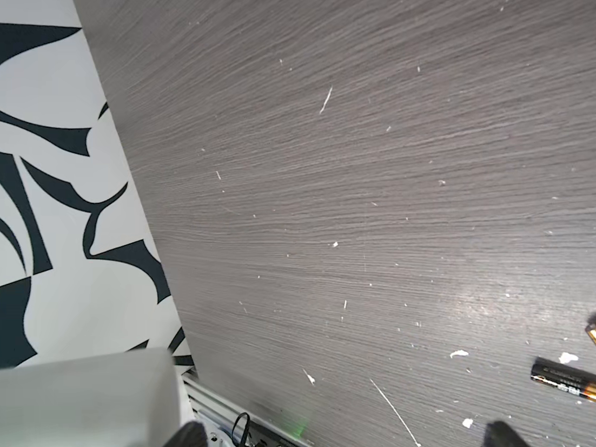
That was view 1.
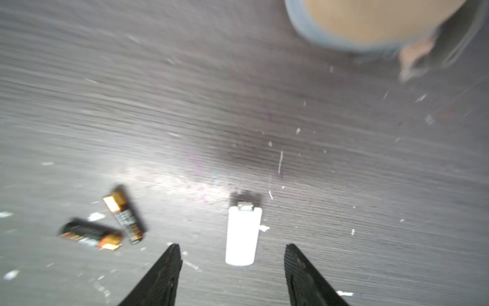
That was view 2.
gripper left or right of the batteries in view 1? Left.
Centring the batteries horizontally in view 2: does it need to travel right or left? Right.
